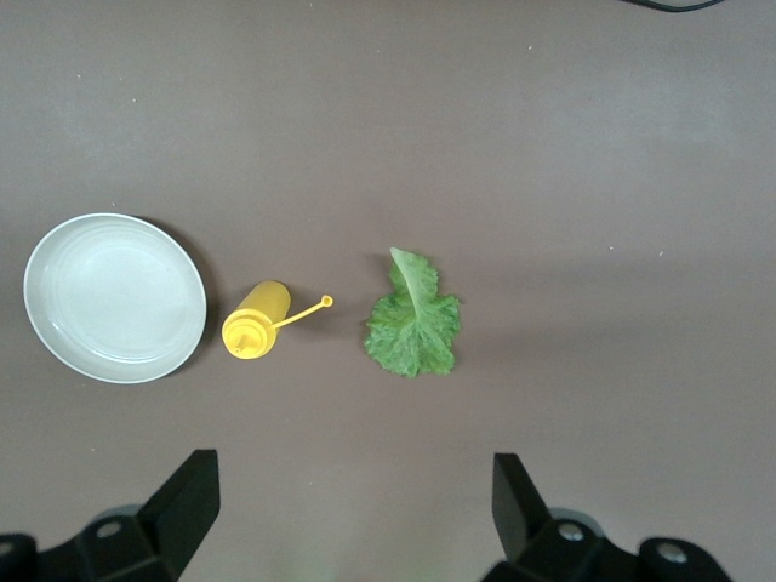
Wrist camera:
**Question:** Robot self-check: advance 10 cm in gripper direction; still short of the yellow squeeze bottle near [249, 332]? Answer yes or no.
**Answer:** yes

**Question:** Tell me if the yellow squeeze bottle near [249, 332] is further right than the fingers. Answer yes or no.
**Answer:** no

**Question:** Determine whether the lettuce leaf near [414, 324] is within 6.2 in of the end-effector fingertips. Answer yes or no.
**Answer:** no

